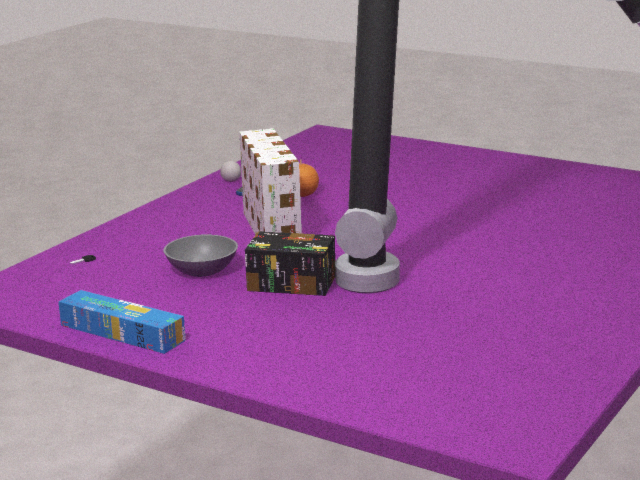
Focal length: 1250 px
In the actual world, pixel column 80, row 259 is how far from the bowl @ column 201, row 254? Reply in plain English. approx 0.20m
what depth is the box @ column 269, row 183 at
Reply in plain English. Its depth is about 1.98m.
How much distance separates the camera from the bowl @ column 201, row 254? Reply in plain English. The camera is 1.99m from the bowl @ column 201, row 254.
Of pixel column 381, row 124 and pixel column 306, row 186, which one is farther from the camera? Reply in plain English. The more distant is pixel column 306, row 186.
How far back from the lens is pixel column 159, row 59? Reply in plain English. Looks like 6.90m.
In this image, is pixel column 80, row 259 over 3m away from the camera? no
